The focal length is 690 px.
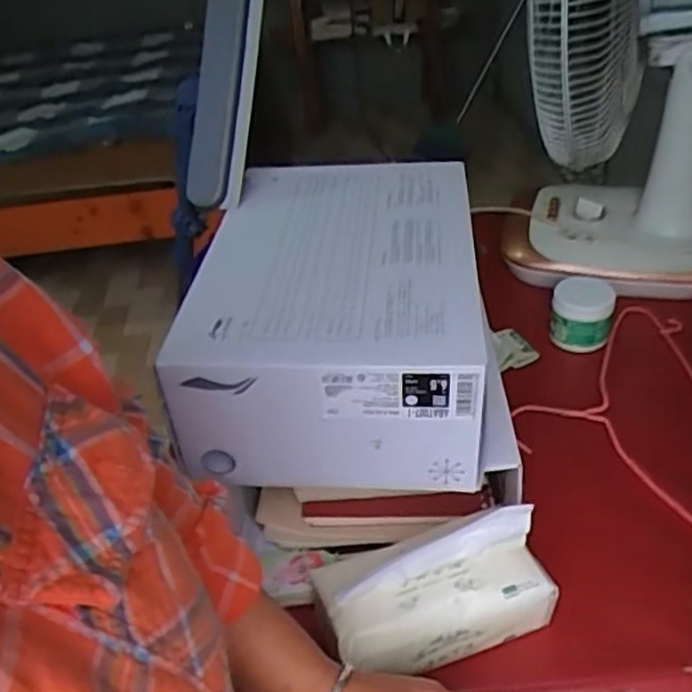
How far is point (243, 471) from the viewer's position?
54.0cm

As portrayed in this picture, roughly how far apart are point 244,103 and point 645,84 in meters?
0.520

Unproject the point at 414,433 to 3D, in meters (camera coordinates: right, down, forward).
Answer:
(0.049, 0.063, 0.499)

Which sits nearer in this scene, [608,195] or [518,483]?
[518,483]

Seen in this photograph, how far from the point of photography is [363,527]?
65.3 centimetres

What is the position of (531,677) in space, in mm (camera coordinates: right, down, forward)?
(147, 263, 550)

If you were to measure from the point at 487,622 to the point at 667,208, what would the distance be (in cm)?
68.7

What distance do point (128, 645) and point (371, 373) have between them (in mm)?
256

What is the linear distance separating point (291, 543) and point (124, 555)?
417 millimetres

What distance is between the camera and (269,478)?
1.773 feet

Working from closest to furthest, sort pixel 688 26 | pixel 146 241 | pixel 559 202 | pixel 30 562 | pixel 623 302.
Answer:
pixel 30 562 < pixel 688 26 < pixel 623 302 < pixel 559 202 < pixel 146 241

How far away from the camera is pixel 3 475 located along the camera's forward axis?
227 millimetres

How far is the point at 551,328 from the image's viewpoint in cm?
86.3

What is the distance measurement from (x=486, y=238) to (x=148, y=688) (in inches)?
35.55

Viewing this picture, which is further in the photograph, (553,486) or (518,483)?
(553,486)

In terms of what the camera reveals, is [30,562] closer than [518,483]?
Yes

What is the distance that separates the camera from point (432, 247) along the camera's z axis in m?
0.587

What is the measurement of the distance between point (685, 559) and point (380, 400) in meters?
0.343

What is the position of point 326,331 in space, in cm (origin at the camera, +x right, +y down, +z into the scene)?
(-1.4, -1.0, 49.3)

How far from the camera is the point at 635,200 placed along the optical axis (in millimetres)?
1074

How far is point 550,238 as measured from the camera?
956 mm

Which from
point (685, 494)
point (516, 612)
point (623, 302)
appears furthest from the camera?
point (623, 302)

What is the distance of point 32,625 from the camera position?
21.5 cm
